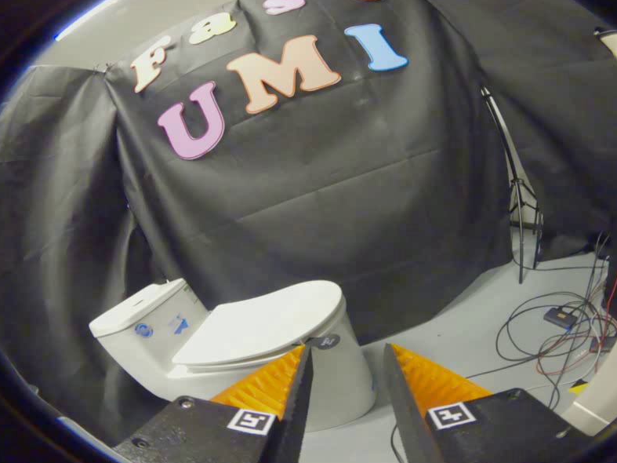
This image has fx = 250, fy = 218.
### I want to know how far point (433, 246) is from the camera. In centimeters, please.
84.5 centimeters.

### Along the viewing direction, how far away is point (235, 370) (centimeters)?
36.2 centimeters.

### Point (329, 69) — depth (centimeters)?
74.2 centimeters.

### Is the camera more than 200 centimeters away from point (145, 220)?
No.

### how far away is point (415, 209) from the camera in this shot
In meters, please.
0.812 meters.

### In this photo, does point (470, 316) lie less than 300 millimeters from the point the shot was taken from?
No.

